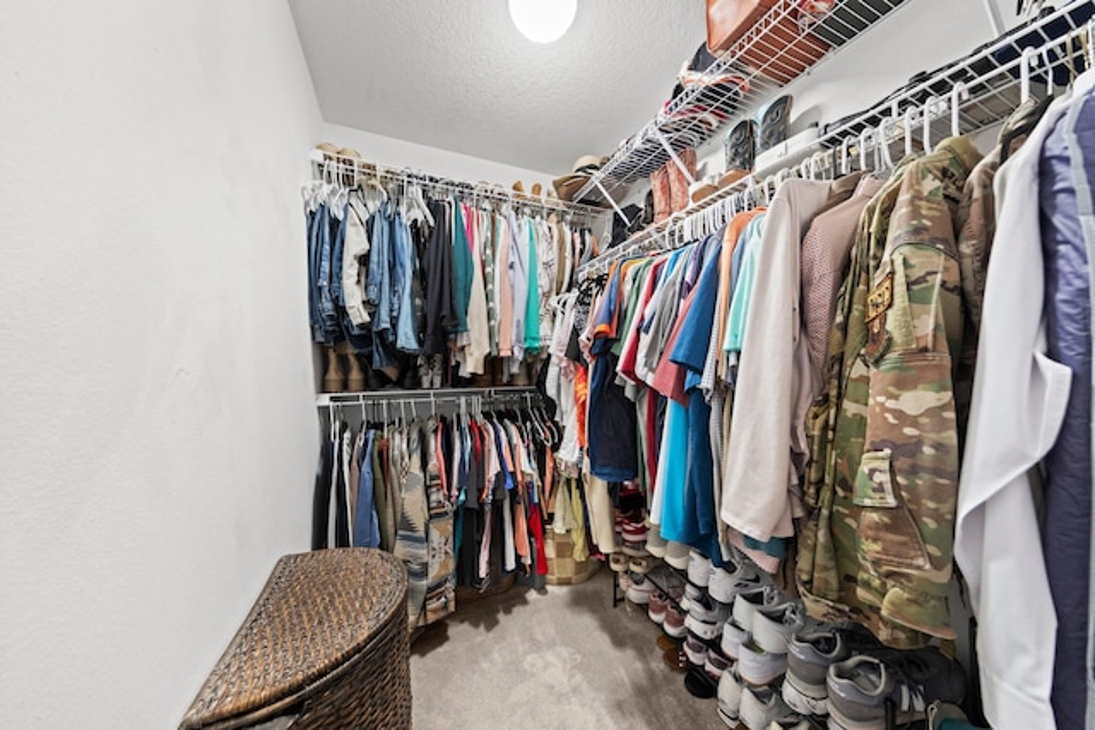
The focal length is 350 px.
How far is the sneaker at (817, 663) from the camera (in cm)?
88.9
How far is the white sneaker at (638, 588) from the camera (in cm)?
161.6
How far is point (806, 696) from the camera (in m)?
0.884
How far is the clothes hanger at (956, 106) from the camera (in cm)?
65.5
